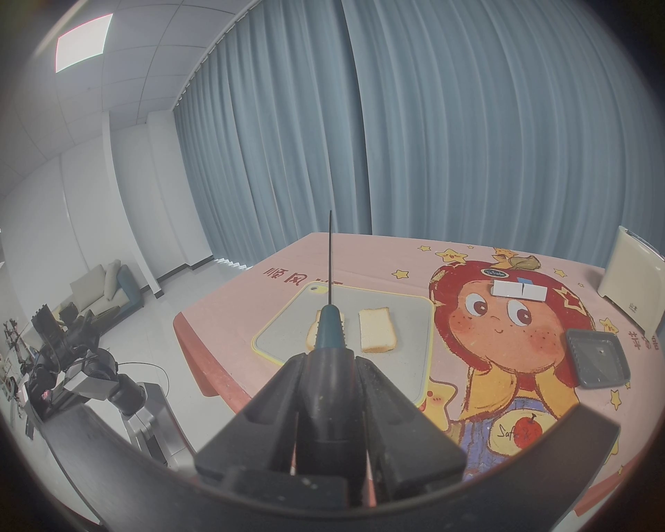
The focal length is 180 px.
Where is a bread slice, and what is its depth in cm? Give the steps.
Position in the image: (377, 331)
Edge pixels: (360, 332), (394, 328)
Span in pixels = √((394 − 360)² + (332 − 328)²) = 34 px
True span ≈ 4.8 cm
Depth = focal length × true span / span in pixels = 180 × 4.8 / 34 = 25.4 cm
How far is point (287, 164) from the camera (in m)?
1.262
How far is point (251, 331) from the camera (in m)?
0.289
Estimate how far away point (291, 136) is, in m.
1.147
